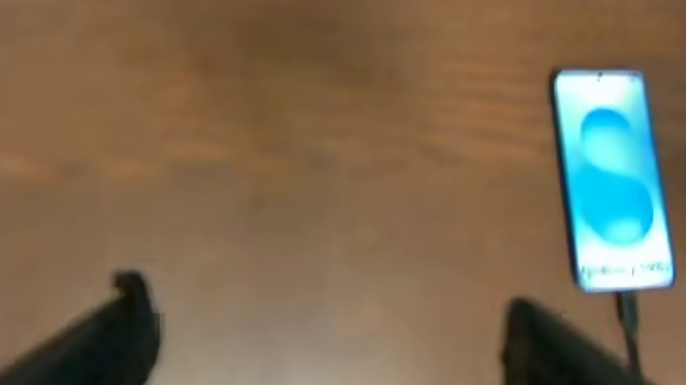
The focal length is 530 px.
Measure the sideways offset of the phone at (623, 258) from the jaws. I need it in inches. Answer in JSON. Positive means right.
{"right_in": 8.1}
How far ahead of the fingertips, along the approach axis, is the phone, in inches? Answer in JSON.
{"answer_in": 8.9}
